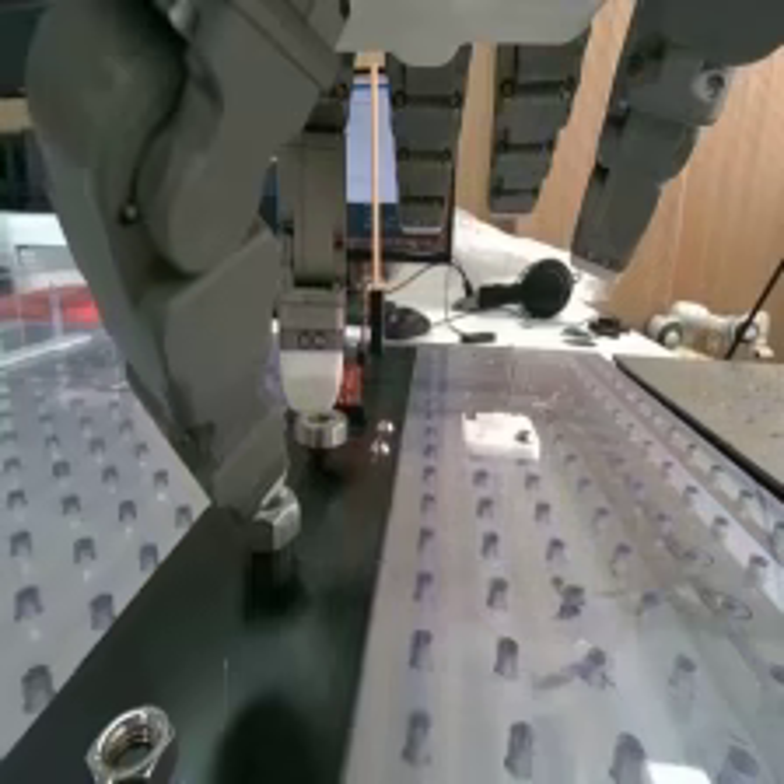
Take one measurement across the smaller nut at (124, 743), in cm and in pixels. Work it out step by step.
Actual size ≈ 1.4 cm
Endpoints: (92, 743), (176, 743)
Apparent size = 176 − 92 = 84 px
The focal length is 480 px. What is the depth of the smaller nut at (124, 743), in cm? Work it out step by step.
Depth = focal length × actual size / apparent size = 480 × 1.4 / 84 = 8.0 cm
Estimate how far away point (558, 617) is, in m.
0.148
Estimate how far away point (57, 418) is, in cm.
27.6
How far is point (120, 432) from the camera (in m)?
0.260
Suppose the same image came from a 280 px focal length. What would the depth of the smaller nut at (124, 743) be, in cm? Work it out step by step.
Depth = focal length × actual size / apparent size = 280 × 1.4 / 84 = 4.7 cm
